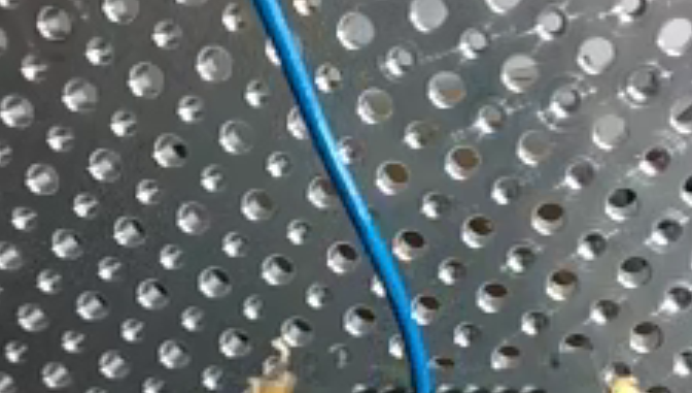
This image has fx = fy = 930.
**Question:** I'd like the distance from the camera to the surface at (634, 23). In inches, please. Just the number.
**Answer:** 9.2

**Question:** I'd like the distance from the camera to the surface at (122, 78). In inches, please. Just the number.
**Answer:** 10.5

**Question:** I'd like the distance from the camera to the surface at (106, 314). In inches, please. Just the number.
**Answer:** 11.4

